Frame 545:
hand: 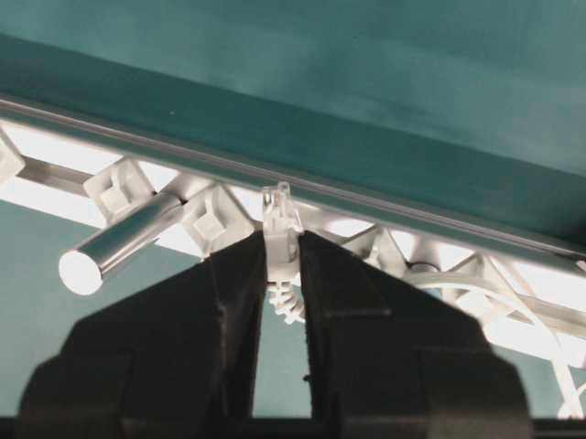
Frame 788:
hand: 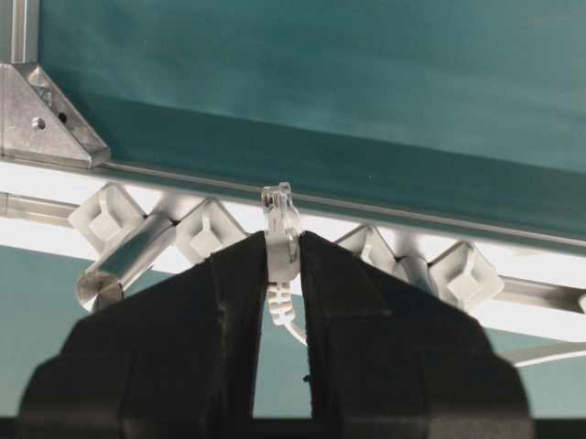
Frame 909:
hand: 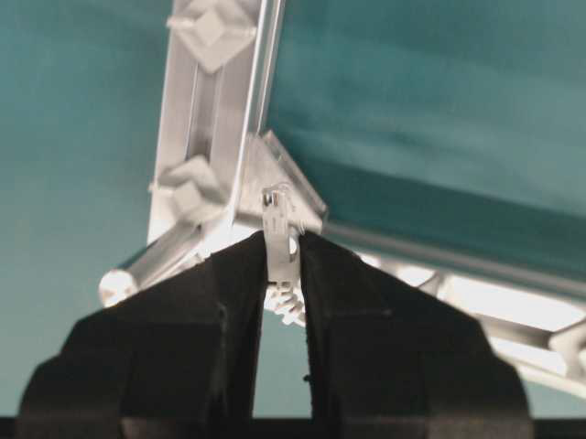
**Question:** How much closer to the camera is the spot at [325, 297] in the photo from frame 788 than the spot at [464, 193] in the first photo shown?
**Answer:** 9.4 centimetres

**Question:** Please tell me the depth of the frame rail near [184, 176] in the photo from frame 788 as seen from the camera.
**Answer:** ~20.9 centimetres

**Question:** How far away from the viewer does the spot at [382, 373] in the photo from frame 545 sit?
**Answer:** ~7.5 centimetres

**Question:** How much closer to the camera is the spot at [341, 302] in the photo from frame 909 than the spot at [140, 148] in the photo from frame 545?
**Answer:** 10.4 centimetres

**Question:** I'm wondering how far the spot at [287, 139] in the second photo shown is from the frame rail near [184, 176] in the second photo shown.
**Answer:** ~3.9 centimetres

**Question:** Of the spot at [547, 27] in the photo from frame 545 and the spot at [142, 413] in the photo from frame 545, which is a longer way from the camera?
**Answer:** the spot at [547, 27] in the photo from frame 545

